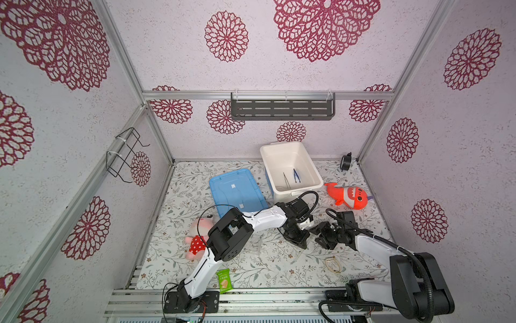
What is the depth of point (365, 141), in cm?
118.2
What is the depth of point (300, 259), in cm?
85.8
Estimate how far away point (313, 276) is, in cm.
81.9
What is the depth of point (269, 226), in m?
0.651
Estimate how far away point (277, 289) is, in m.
0.786
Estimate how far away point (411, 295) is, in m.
0.424
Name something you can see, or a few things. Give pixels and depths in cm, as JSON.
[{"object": "green snack packet", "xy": [225, 283], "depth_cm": 78.6}]
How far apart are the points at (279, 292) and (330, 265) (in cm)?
24.3
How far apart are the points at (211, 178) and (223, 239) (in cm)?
64.4
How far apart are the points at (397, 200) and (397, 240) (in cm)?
19.3
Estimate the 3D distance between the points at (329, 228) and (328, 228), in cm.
0.8
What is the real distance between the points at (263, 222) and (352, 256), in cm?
52.4
